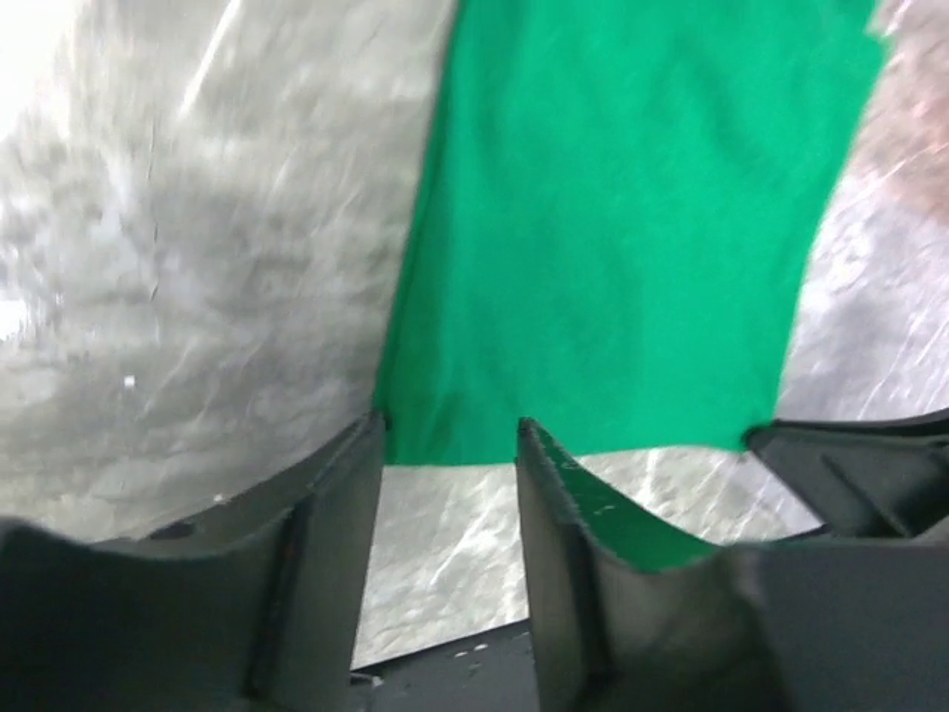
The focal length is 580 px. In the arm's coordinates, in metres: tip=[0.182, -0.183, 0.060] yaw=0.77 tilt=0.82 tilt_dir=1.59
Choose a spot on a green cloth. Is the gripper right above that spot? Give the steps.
Green cloth: at (633, 162)
Spot straight below the gripper: (364, 374)
Error right in the image: about 0.113 m
Error up in the image: about 0.066 m
Image right, in the arm's axes = (cos(yaw), sin(yaw)) = (cos(0.77), sin(0.77)) = (0.718, 0.696)
Image up, in the arm's axes = (-sin(yaw), cos(yaw)) = (-0.696, 0.718)
Move = error right * image right + error up * image up = 0.113 * (0.718, 0.696) + 0.066 * (-0.696, 0.718) = (0.035, 0.126) m
Target = tip + move = (0.182, -0.183) + (0.035, 0.126) = (0.217, -0.057) m
Length of the move = sqrt(0.035^2 + 0.126^2) = 0.131 m
Lined up (within 0.02 m)? 0.131 >= 0.02, so no
